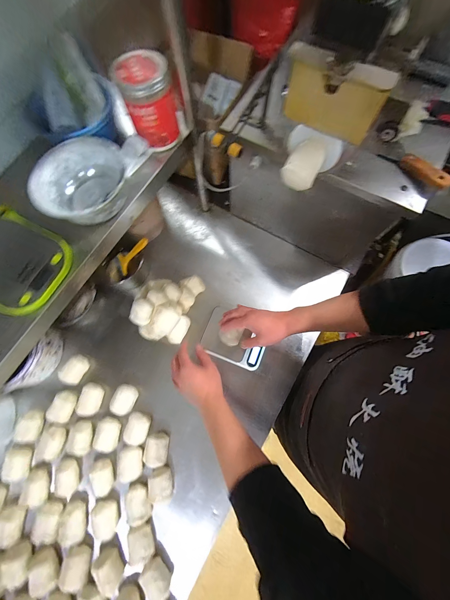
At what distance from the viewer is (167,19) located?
363 millimetres

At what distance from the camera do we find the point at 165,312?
618 mm

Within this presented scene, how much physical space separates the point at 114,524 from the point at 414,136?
108.4 cm

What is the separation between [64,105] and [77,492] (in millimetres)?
868

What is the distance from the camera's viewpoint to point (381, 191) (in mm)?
453

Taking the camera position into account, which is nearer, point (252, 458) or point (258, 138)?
point (252, 458)

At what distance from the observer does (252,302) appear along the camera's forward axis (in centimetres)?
110.6

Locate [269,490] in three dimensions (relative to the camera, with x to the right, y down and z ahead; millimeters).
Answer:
(65, 277, 342)

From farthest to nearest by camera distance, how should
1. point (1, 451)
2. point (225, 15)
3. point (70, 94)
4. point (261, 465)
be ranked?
point (225, 15)
point (1, 451)
point (70, 94)
point (261, 465)

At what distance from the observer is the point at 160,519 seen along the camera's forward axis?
0.549 m

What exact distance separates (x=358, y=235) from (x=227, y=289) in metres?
0.553

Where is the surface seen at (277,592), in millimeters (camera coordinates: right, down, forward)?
(55, 305, 246)

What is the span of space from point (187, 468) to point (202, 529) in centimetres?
13.4

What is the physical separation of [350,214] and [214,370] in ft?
1.844

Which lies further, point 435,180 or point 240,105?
point 240,105

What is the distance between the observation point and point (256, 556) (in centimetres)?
28.0

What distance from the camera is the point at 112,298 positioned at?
758mm

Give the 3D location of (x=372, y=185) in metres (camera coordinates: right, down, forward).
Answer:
(0.288, -0.223, 0.459)

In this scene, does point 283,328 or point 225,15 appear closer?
point 283,328

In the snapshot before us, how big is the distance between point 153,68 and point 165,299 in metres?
0.455

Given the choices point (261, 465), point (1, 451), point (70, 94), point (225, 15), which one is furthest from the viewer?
point (225, 15)

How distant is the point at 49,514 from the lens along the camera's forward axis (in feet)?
1.881

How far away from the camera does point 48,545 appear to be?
0.583 metres
